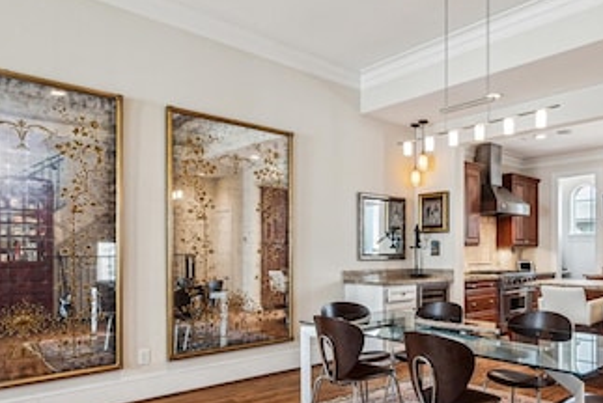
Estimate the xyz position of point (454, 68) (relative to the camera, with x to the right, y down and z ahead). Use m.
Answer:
(1.40, -1.18, 4.22)

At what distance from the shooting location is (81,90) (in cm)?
390

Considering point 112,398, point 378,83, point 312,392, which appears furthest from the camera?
point 378,83

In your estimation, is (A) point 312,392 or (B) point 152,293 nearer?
(A) point 312,392

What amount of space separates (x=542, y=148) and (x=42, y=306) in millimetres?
6454

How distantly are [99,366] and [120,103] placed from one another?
1945 millimetres

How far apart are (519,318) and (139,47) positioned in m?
3.51

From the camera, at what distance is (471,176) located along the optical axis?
6.37m

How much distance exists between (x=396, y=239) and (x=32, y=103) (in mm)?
3596

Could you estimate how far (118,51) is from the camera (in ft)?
13.5

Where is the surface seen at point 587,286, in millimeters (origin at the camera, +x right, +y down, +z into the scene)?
(2849, 836, 4207)

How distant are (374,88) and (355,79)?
242 mm

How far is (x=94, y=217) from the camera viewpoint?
3841 millimetres

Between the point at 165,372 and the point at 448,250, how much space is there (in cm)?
328

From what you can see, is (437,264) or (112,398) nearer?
(112,398)

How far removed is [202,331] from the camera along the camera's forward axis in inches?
166

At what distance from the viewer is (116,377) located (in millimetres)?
3859

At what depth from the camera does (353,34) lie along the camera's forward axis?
4.40 m

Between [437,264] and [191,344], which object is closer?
[191,344]

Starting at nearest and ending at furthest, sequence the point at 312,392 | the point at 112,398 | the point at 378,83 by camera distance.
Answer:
the point at 312,392 < the point at 112,398 < the point at 378,83

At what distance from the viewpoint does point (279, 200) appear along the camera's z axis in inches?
186

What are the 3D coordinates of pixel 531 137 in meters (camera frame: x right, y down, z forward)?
(2.98, -0.83, 5.79)

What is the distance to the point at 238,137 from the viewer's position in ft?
14.9
